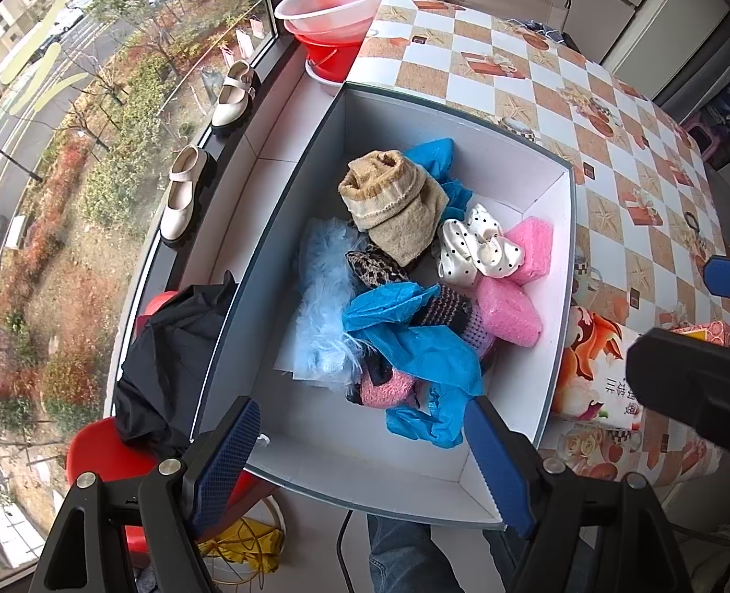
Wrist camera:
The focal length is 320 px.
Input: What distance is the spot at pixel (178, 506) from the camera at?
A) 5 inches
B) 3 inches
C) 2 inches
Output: C)
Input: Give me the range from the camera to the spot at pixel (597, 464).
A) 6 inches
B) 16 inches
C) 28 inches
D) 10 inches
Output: D)
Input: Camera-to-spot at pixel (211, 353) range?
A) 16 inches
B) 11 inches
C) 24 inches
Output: A)
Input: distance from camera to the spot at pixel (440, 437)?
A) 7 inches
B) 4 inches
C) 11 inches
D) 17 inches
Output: A)
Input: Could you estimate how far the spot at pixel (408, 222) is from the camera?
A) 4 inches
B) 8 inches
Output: B)
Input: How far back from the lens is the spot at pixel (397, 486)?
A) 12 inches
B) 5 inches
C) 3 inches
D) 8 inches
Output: D)
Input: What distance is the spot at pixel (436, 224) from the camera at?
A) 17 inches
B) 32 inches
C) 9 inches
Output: C)
